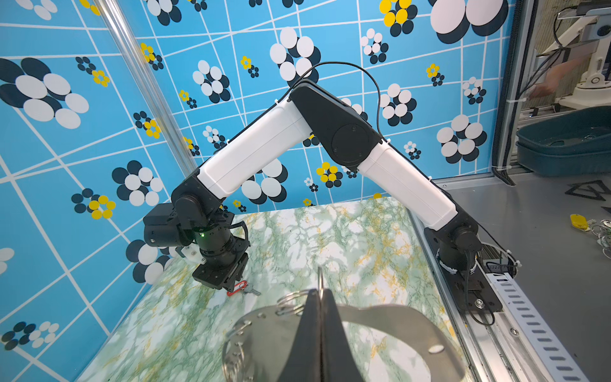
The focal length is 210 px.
Query: Estimate the distance between the camera and the surface at 389,369. I need it in millimetres. Roughly is fine. Leave out the unit.
Result: 329
Query: The surface at 403,99 is how far from the surface at 389,369? I need it in millimetres. Roughly is fine. Leave out the unit.
Result: 575
Query: distance from camera to the surface at 273,46? I need it in millimetres. Roughly is fine. Leave out the unit.
Result: 577
Query: Compare the surface at 403,99 with the surface at 297,161: which one is closer to the camera?
Result: surface at 403,99
Query: Could you estimate how far the surface at 291,24 is from the camera? I need it in millimetres. Roughly is fine. Leave out the unit.
Result: 549
Query: What's the z-distance of the surface at 180,289 from the camera? I need it in millimetres. Roughly is fine. Leave out the unit.
Result: 546
Query: Please compute the straight-line distance between the surface at 297,161 and the surface at 273,46. I need it in millimetres. Roughly is fine. Leave out the unit.
Result: 322
